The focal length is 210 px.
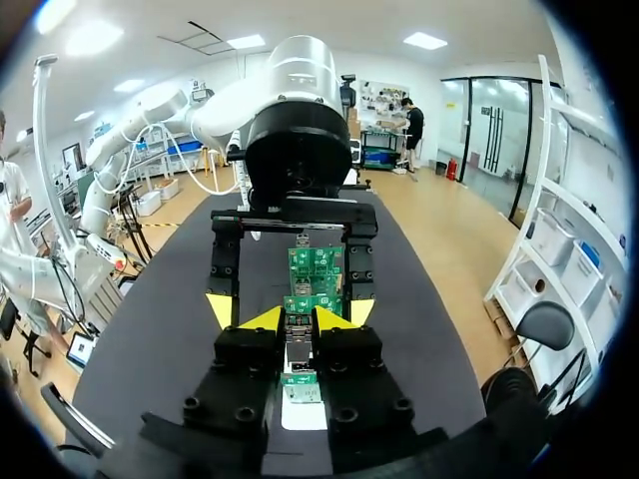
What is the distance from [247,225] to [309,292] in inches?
3.30

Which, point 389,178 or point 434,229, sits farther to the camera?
point 389,178

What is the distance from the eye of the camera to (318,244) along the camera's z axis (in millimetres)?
510

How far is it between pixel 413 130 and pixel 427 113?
36.93 inches

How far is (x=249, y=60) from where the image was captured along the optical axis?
310.7 centimetres

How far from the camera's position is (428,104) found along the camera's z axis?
11.579 feet

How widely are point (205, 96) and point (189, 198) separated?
6.991 ft

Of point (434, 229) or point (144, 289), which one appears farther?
point (434, 229)

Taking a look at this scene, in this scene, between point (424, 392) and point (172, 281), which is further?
point (172, 281)

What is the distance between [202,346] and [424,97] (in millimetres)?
5350

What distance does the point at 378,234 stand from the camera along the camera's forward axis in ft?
1.783

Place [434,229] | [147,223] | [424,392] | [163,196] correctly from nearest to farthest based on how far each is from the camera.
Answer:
[424,392] → [434,229] → [147,223] → [163,196]

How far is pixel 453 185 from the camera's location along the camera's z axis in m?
3.223

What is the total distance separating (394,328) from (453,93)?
5282 millimetres

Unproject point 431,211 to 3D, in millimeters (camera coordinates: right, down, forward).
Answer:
(1577, -276, 2310)

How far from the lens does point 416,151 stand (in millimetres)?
4045

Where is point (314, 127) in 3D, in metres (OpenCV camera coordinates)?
(0.004, -0.057, 0.104)

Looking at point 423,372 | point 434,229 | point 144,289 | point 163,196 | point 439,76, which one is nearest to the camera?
point 423,372

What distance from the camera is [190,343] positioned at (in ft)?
0.904

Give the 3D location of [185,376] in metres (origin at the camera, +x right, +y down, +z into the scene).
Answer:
(-0.181, 0.216, 0.222)

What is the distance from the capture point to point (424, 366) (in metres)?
0.233

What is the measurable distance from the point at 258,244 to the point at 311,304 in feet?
1.141

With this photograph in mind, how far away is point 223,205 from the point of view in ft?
2.361
